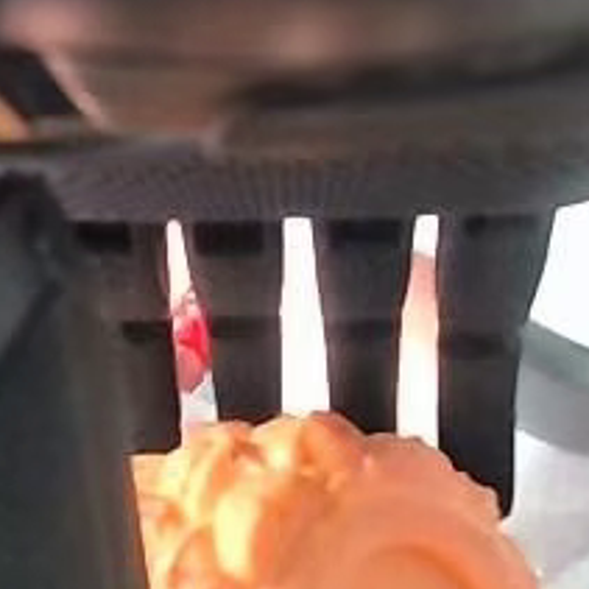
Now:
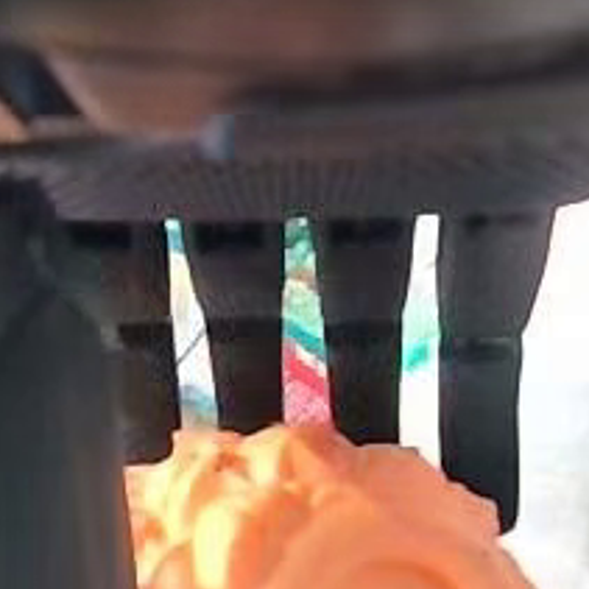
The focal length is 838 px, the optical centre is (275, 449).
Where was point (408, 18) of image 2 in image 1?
on the gripper
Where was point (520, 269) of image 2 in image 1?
on the gripper
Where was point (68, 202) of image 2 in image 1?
on the gripper
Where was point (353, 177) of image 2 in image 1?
on the gripper
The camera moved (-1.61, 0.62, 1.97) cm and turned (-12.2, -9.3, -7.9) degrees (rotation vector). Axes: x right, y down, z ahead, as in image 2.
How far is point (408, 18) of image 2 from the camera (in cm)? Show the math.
Same point in image 1: it moves with the camera, so can't triangulate
Estimated depth ≈ 4.8 cm
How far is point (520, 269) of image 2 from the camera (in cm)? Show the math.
Same point in image 1: it moves with the camera, so can't triangulate
Estimated depth ≈ 11.6 cm
